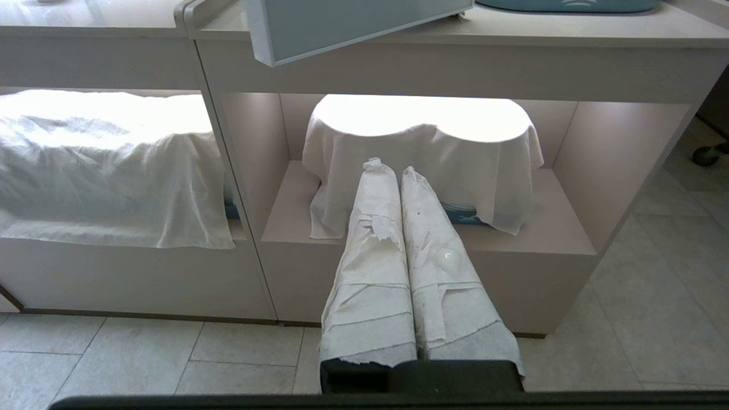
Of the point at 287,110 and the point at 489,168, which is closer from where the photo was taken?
the point at 489,168

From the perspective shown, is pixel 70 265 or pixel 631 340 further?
pixel 631 340

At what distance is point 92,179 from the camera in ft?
2.986

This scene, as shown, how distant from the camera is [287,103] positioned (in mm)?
1048

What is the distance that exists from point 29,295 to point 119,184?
0.591 metres

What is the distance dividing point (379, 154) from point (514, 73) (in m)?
0.330

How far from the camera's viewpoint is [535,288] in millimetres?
978

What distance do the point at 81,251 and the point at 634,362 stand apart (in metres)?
1.603

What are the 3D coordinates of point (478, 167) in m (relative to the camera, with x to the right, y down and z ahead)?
(0.245, -0.085, 0.816)

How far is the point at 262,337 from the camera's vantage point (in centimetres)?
115.4

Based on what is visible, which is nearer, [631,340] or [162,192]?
[162,192]

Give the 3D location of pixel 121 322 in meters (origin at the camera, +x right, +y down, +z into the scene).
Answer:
(-0.792, 0.374, 1.186)

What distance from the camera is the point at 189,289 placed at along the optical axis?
1066 millimetres

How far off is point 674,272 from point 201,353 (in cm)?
165.4

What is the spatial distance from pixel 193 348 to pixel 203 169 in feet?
1.940

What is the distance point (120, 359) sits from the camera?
1.101 m

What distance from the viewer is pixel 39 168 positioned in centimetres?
91.7

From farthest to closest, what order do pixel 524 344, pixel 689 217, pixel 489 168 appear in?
pixel 689 217, pixel 524 344, pixel 489 168

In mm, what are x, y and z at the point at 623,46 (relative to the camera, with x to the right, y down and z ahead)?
(387, -240, 554)

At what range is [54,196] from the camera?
938 mm

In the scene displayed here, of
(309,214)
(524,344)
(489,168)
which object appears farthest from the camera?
(524,344)

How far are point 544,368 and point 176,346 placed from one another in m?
1.110

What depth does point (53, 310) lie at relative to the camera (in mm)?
1187
